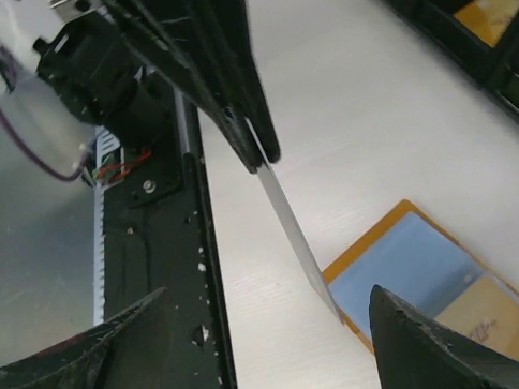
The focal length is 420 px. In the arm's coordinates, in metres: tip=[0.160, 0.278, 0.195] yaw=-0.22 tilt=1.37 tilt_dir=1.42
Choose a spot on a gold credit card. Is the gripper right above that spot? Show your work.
Gold credit card: pixel (487, 17)
Where the gripper would land: (363, 379)
Error right in the image ≈ 0.149 m
Error up in the image ≈ 0.312 m
Image right, in the arm's axes = (cos(yaw), sin(yaw)) = (cos(-0.22), sin(-0.22)) = (0.976, -0.218)
Image up, in the arm's axes = (-sin(yaw), cos(yaw)) = (0.218, 0.976)
Move = error right · image right + error up · image up = 0.149 · (0.976, -0.218) + 0.312 · (0.218, 0.976) = (0.213, 0.272) m
New position = tip + move = (0.160, 0.278) + (0.213, 0.272) = (0.373, 0.550) m
Distance to move = √(0.213² + 0.272²) = 0.345 m
Lined up (within 0.02 m)? 0.345 ≥ 0.02, so no
